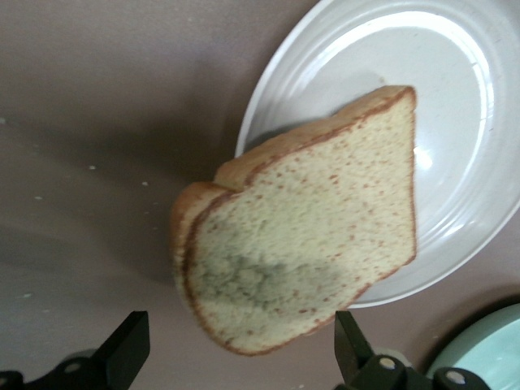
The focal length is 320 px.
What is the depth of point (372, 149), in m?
0.14
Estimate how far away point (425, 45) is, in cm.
15.7
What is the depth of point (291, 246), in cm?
14.1
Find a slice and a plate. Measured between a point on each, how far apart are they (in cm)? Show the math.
Slice: pixel (309, 236), depth ≈ 14.4 cm
Plate: pixel (463, 88), depth ≈ 17.8 cm
Offset in the image plane ≈ 12.3 cm
Depth offset = 17.8 − 14.4 = 3.4 cm
Total distance = √(offset in the image plane² + depth offset²) = √(12.3² + 3.4²) = 12.8 cm
